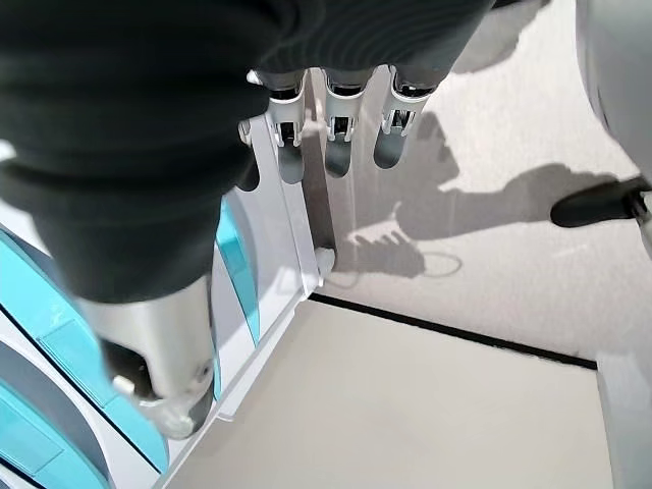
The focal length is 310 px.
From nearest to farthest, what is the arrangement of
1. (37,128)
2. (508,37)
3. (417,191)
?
(37,128)
(508,37)
(417,191)

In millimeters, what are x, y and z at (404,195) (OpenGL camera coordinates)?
(199, 127, -767)

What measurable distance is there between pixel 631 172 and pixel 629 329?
14.75 inches

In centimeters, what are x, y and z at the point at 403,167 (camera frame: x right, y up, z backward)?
(18.7, 18.5, -73.1)

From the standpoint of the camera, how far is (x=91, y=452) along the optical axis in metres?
0.36

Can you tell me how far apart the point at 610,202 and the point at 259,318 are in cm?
68.1

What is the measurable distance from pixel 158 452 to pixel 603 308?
912 mm

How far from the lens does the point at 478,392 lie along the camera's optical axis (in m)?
0.76

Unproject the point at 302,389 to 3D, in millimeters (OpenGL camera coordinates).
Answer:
(-56, -371, -819)

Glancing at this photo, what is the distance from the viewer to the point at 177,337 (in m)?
0.07

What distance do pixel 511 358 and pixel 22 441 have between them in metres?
0.94

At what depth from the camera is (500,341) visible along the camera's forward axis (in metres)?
0.86

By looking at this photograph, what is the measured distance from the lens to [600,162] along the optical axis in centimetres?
56.1

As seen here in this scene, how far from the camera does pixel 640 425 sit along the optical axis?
2.653 ft

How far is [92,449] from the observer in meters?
0.36

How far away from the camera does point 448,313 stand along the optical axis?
35.47 inches

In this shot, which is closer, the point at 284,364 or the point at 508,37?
the point at 508,37

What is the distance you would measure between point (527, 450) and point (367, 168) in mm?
699

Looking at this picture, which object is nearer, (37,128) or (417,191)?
(37,128)

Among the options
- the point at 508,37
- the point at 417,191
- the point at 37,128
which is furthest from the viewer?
the point at 417,191

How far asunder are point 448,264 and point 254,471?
662 mm

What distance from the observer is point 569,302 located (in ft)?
2.38
